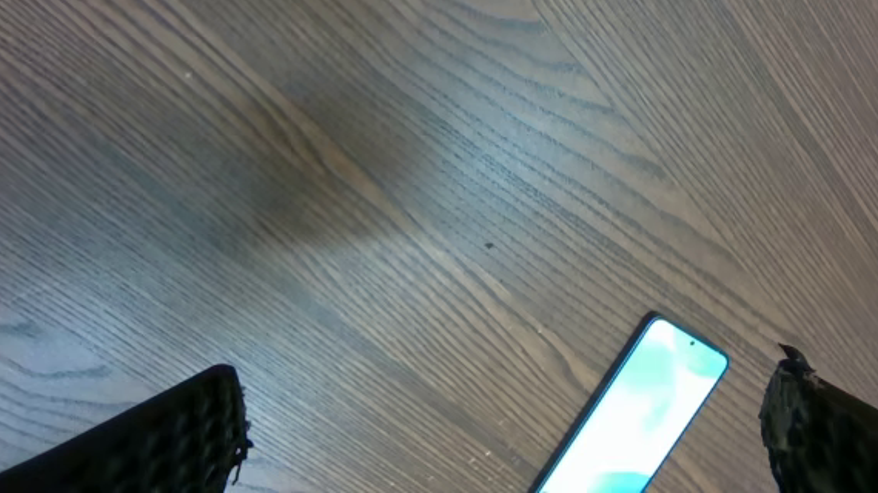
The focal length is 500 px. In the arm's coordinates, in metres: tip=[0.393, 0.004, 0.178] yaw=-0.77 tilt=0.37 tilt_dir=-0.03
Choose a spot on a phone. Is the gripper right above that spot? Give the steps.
Phone: at (661, 379)
Where the gripper would land: (393, 207)
Error right in the image ≈ 0.173 m
Error up in the image ≈ -0.122 m
Image right, in the arm's axes = (cos(yaw), sin(yaw)) = (cos(-0.77), sin(-0.77)) = (0.718, -0.696)
Image up, in the arm's axes = (-sin(yaw), cos(yaw)) = (0.696, 0.718)
Move = error right × image right + error up × image up = 0.173 × (0.718, -0.696) + (-0.122) × (0.696, 0.718) = (0.039, -0.208) m
Goal = tip + move = (0.393, 0.004) + (0.039, -0.208) = (0.432, -0.204) m
Length of the move = √(0.039² + (-0.208)²) = 0.212 m
Lined up (within 0.02 m)? 0.212 ≥ 0.02, so no
